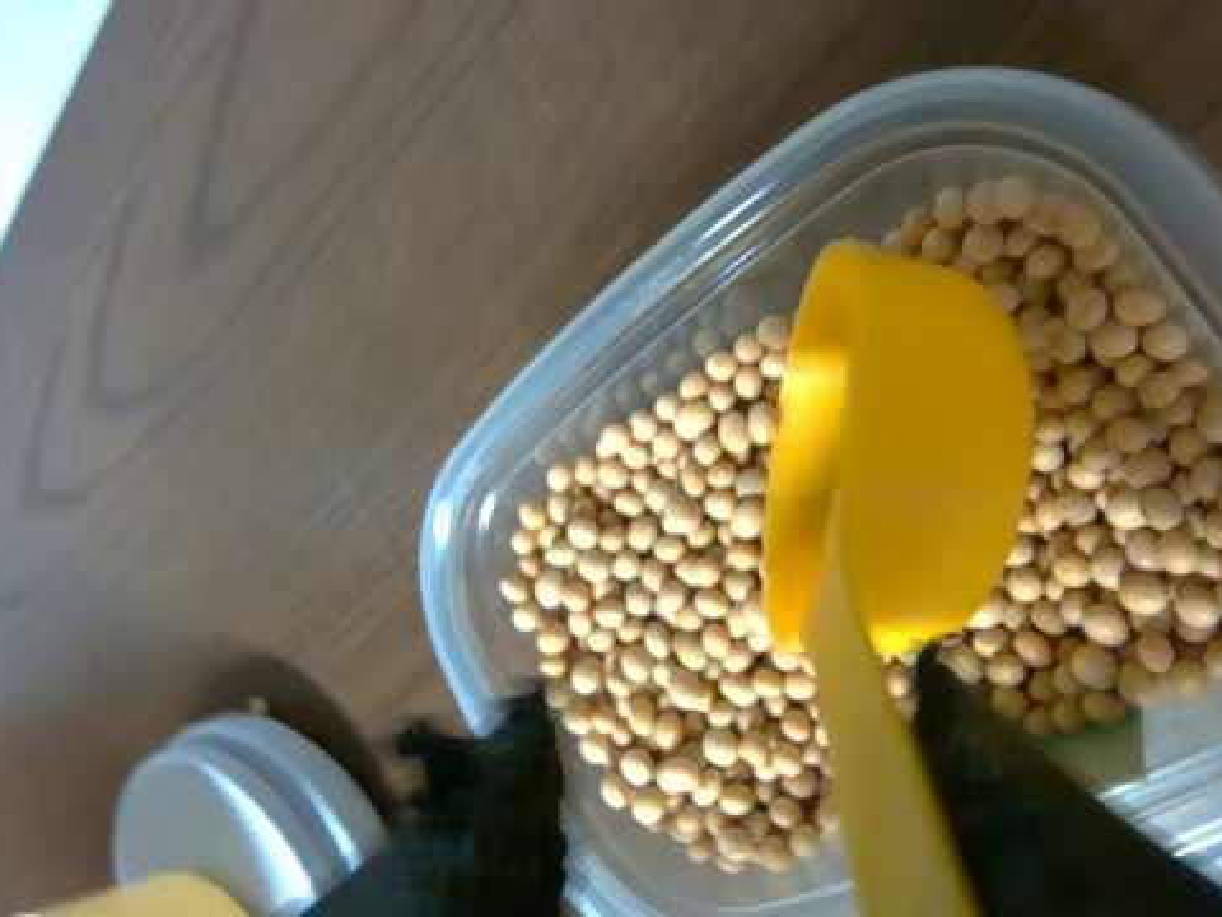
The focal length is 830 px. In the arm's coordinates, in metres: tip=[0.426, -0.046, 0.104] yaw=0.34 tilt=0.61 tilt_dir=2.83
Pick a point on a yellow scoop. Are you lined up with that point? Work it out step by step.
Yellow scoop: pixel (907, 406)
Going straight down, the gripper lands at: (948, 573)
Gap right in the picture ≈ 0.014 m (measured in the arm's xy plane; from this camera angle, the point appears left of the landing spot)
Gap up in the picture ≈ 0.040 m
Picture right, in the arm's axes = (cos(yaw), sin(yaw)) = (cos(0.34), sin(0.34)) = (0.943, 0.333)
Picture up, in the arm's axes = (-sin(yaw), cos(yaw)) = (-0.333, 0.943)
Move = gap right * picture right + gap up * picture up = 0.014 * (0.943, 0.333) + 0.040 * (-0.333, 0.943) = (0.000, 0.042) m
Target = tip + move = (0.426, -0.046) + (0.000, 0.042) = (0.426, -0.004) m
Length of the move = sqrt(0.000^2 + 0.042^2) = 0.042 m
Lined up (within 0.02 m)? 0.042 >= 0.02, so no
